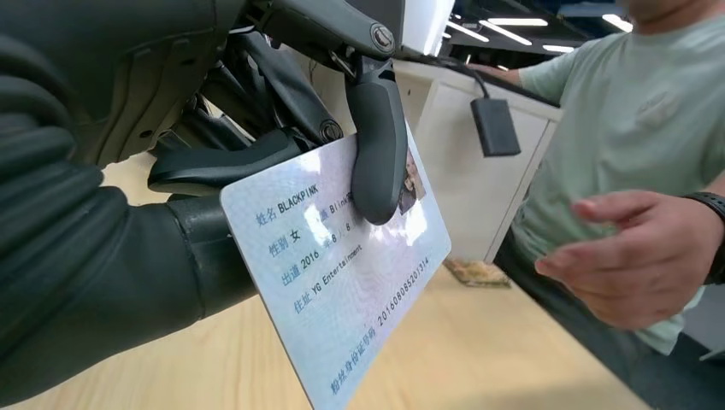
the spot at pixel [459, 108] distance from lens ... 0.432 m
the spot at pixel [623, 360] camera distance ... 0.571 m
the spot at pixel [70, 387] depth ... 0.210 m
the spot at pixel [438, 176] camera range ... 0.464 m
